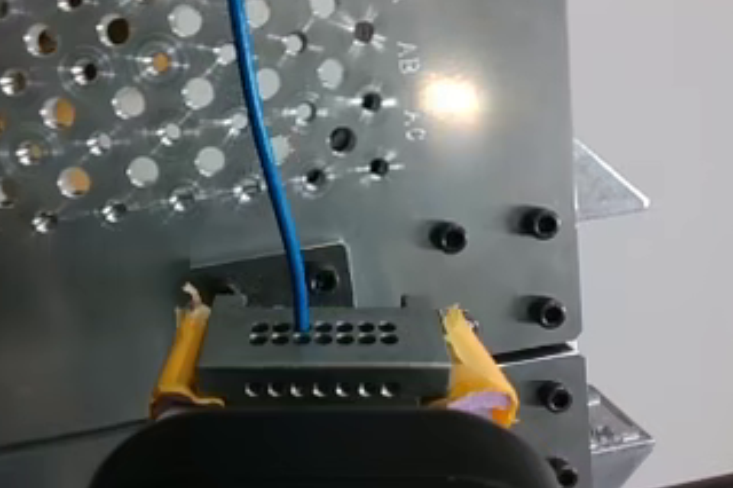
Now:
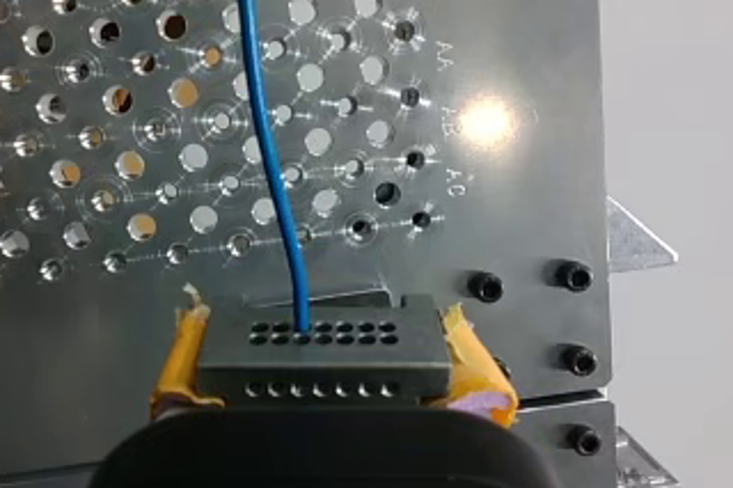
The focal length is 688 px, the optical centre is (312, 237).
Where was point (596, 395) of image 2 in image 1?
[566, 348]
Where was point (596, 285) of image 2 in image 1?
[564, 232]
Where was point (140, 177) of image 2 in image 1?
[70, 126]
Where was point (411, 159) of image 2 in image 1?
[366, 101]
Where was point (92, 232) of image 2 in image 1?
[19, 189]
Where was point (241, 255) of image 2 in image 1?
[185, 210]
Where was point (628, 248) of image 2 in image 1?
[596, 194]
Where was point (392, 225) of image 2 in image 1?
[349, 174]
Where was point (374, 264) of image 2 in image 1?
[330, 216]
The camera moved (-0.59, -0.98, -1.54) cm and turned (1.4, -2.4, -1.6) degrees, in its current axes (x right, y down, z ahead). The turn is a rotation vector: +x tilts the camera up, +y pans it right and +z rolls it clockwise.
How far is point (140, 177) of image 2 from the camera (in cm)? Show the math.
In image 1: (70, 126)
Lens distortion: small
Without the rotation = (70, 126) rotated by (-1.4, 2.4, 1.6) degrees = (106, 138)
Disparity in y = 138 - 177 = -39 px
Pixels from centre = 138 - 237 = -99 px
Depth = (focal length × move down - pixels from centre × move ahead) / disparity = (688 × (-0.98) - (-99) × (-1.54)) / (-39) = (-674.24 - 152.46) / (-39) = -826.7 / (-39) = 21.2 cm
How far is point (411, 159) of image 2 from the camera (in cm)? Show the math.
In image 1: (366, 101)
Lens distortion: small
Without the rotation = (366, 101) rotated by (-1.4, 2.4, 1.6) degrees = (398, 120)
Disparity in y = 120 - 159 = -39 px
Pixels from centre = 120 - 237 = -117 px
Depth = (focal length × move down - pixels from centre × move ahead) / disparity = (688 × (-0.98) - (-117) × (-1.54)) / (-39) = (-674.24 - 180.18) / (-39) = -854.42 / (-39) = 21.9 cm
